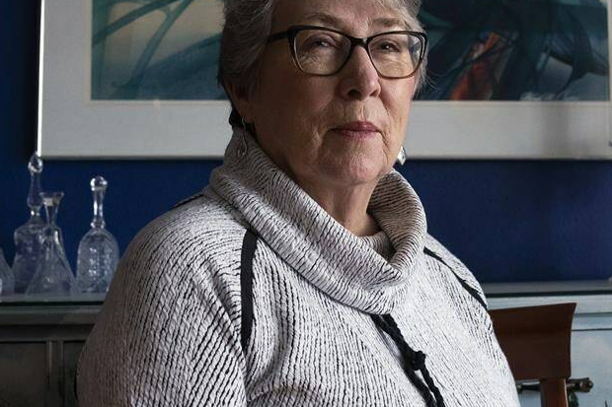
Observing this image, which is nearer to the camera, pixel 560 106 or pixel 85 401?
pixel 85 401

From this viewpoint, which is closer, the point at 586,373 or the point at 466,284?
the point at 466,284

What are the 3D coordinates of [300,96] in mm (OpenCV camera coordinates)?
(-7, -141, 1399)

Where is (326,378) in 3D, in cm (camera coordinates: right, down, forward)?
(2, 20, 125)

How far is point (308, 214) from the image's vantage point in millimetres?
1354

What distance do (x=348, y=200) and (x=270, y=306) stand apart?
0.26 m

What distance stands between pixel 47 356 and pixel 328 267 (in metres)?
0.88

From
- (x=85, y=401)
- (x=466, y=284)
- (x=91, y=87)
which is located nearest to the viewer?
(x=85, y=401)

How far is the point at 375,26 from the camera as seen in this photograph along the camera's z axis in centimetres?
142

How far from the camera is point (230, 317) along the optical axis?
1.22 meters

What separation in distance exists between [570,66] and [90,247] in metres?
1.24

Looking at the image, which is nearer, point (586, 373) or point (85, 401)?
point (85, 401)

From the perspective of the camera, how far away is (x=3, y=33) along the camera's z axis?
8.47 feet

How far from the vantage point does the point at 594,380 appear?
2107 mm

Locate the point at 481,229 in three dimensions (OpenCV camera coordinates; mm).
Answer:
(430, 62, 2645)

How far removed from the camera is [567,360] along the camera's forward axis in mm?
1797

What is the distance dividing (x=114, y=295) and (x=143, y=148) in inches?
52.8

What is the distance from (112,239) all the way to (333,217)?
1.03 meters

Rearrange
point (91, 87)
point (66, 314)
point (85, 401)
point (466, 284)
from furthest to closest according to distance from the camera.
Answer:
1. point (91, 87)
2. point (66, 314)
3. point (466, 284)
4. point (85, 401)

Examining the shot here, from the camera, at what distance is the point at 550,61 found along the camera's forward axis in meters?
2.63

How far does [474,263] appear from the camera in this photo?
8.69 feet

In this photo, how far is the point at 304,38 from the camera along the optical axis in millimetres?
1400

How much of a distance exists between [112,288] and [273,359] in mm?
209
